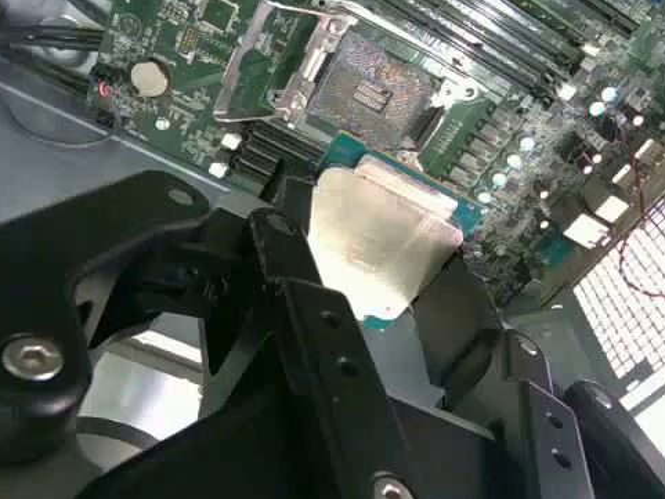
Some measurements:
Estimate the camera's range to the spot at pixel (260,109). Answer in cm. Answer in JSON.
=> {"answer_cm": 31.9}
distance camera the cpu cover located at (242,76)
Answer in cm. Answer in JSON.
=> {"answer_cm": 30.8}
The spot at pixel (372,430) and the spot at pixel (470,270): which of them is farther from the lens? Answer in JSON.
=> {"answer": "spot at pixel (470,270)"}
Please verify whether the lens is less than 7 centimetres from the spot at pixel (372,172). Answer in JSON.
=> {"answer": false}
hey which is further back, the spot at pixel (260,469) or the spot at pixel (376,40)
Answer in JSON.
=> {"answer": "spot at pixel (376,40)"}
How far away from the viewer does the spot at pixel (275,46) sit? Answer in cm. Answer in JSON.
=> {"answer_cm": 29.8}
